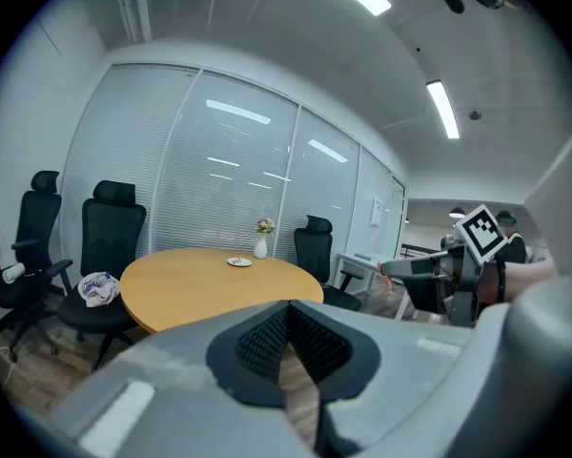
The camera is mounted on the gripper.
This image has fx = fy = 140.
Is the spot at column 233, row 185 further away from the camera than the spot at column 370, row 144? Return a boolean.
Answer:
False
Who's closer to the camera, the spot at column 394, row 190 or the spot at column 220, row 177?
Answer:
The spot at column 220, row 177
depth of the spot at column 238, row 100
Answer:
103.1 centimetres
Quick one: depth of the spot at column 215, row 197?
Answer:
109.7 centimetres
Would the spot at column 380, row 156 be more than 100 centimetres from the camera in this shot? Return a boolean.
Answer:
True
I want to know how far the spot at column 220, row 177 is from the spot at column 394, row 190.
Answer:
312.1 centimetres
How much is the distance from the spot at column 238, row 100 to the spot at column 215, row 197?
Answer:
95.2 centimetres
